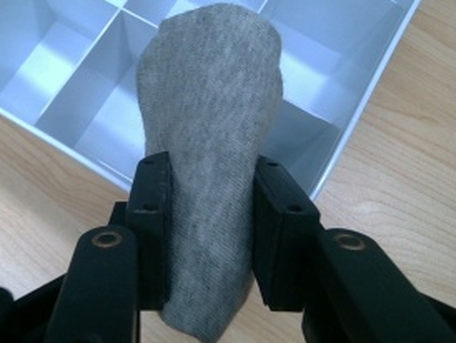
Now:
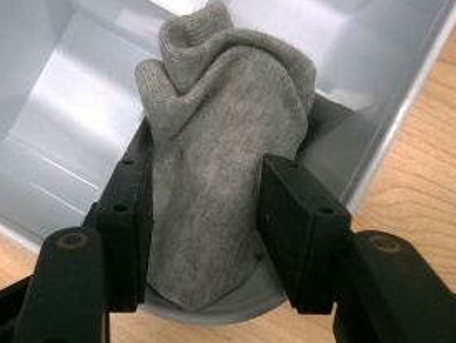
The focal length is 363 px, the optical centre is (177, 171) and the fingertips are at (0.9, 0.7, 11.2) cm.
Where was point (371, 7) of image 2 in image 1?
[341, 70]
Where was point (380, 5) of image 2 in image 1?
[347, 67]
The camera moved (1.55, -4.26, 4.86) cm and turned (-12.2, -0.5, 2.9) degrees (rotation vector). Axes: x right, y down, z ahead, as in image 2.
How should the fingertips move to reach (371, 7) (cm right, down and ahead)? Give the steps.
Same point in image 1: (341, 70)
Lens distortion: small
Without the rotation = (341, 70) rotated by (12.2, 0.5, -2.9) degrees = (352, -30)
Disparity in y = -30 − 7 = -37 px
Pixels from centre = -30 − 171 = -201 px
Depth = (focal length × move down − pixels from centre × move ahead) ÷ disparity = (363 × (-4.26) − (-201) × 4.86) ÷ (-37) = (-1546.38 − (-976.86)) ÷ (-37) = -569.52 ÷ (-37) = 15.4 cm
Right of the camera ≈ 8.3 cm
Down from the camera ≈ -7.1 cm
Offset = (right, down, depth) − fingertips = (8.3, -7.1, 15.4) − (0.9, 0.7, 11.2) = (7.4, -7.8, 4.2) cm
Is that point where the fingertips would close? no
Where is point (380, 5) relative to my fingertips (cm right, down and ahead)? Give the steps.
Same point in image 1: (347, 67)
Lens distortion: small
Without the rotation = (347, 67) rotated by (12.2, 0.5, -2.9) degrees = (359, -34)
Disparity in y = -34 − 5 = -39 px
Pixels from centre = -34 − 171 = -205 px
Depth = (focal length × move down − pixels from centre × move ahead) ÷ disparity = (363 × (-4.26) − (-205) × 4.86) ÷ (-39) = (-1546.38 − (-996.3)) ÷ (-39) = -550.08 ÷ (-39) = 14.1 cm
Right of the camera = (x − centre x) × depth ÷ focal length = (380 − 177) × 14.1 ÷ 363 = 7.9 cm
Down from the camera = (y − centre y) × depth ÷ focal length = (5 − 171) × 14.1 ÷ 363 = -6.4 cm
Offset = (right, down, depth) − fingertips = (7.9, -6.4, 14.1) − (0.9, 0.7, 11.2) = (7.0, -7.1, 2.9) cm
Is that point where the fingertips would close? no
